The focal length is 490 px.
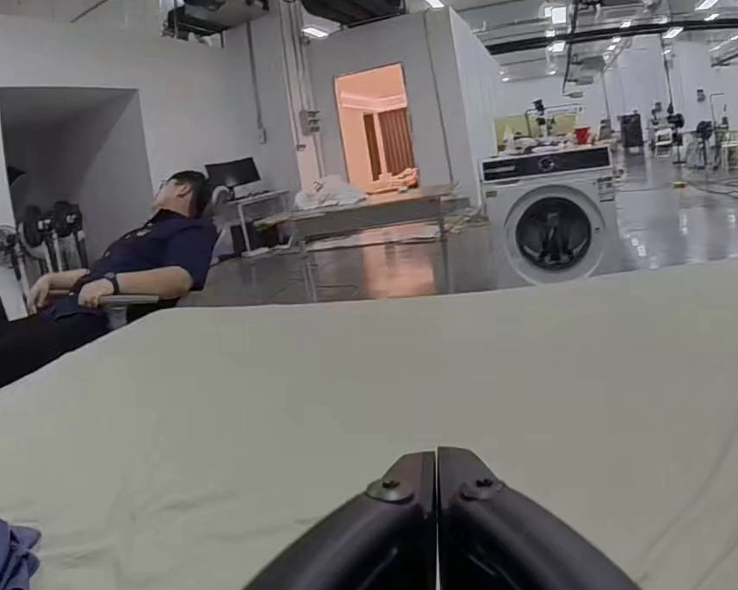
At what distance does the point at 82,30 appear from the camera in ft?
14.80

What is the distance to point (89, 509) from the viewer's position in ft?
1.76

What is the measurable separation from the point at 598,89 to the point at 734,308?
791.9 cm

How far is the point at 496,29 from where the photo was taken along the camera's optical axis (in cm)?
797.2

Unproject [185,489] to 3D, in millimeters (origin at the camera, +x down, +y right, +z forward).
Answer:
(245, -235, 569)

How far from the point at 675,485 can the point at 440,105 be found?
23.194 ft

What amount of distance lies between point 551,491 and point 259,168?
7.30 metres

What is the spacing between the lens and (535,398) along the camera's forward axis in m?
0.62

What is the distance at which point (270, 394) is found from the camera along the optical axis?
0.81 m

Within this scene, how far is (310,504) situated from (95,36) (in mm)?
6126

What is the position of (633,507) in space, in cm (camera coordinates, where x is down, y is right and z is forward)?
(20.5, 23.5, 38.3)

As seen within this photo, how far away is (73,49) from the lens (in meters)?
4.45

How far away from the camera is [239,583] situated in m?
0.41

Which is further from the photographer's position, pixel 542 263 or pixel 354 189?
pixel 354 189

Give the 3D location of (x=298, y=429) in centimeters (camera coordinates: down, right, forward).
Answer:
(19.0, -10.2, 67.8)

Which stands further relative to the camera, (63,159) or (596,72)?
(596,72)

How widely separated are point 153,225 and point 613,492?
6.116ft

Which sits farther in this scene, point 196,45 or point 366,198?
point 196,45

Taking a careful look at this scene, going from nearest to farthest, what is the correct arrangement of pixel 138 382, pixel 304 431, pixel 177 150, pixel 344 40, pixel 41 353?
pixel 304 431
pixel 138 382
pixel 41 353
pixel 177 150
pixel 344 40

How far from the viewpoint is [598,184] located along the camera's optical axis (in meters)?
1.94

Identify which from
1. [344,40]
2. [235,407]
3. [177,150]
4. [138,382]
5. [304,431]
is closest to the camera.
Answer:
[304,431]

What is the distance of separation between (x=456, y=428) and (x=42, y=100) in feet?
19.90

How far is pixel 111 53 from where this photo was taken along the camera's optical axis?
4.90 m
